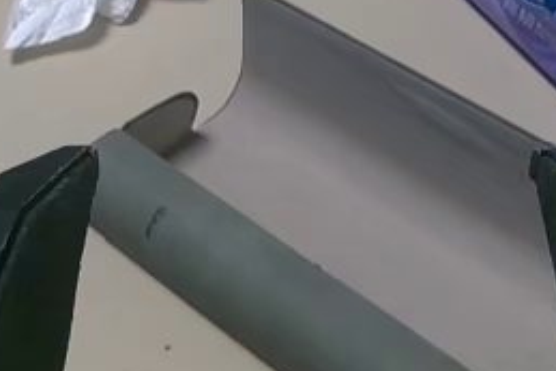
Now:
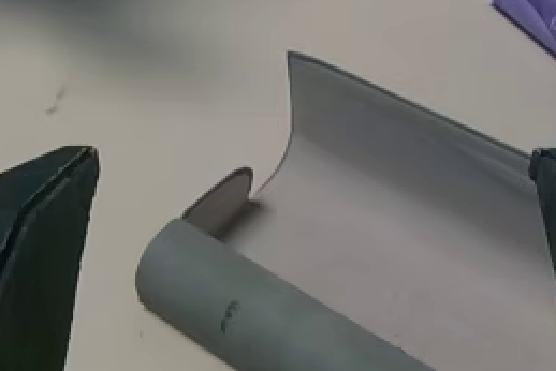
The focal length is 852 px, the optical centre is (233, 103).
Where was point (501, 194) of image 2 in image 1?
[434, 138]
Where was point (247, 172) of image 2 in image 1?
[192, 98]
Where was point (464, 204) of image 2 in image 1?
[400, 148]
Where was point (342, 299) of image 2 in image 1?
[272, 225]
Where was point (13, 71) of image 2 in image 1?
out of view
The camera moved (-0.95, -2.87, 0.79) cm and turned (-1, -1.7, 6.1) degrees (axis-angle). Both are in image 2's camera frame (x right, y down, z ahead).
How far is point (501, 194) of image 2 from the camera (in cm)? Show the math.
In image 1: (434, 138)
Lens distortion: small
With the camera's turn undone = (434, 138) rotated by (1, 1.7, -6.1) degrees = (463, 100)
Disparity in y = 100 - 194 = -94 px
Pixels from centre = 100 - 103 = -3 px
Depth = (focal length * move down - pixels from centre * move ahead) / disparity = (852 * (-2.87) - (-3) * 0.79) / (-94) = (-2445.24 - (-2.37)) / (-94) = -2442.87 / (-94) = 26.0 cm
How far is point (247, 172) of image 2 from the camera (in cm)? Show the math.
In image 1: (192, 98)
Lens distortion: small
With the camera's turn undone = (192, 98) rotated by (1, 1.7, -6.1) degrees = (216, 86)
Disparity in y = 86 - 172 = -86 px
Pixels from centre = 86 - 103 = -17 px
Depth = (focal length * move down - pixels from centre * move ahead) / disparity = (852 * (-2.87) - (-17) * 0.79) / (-86) = (-2445.24 - (-13.43)) / (-86) = -2431.81 / (-86) = 28.3 cm
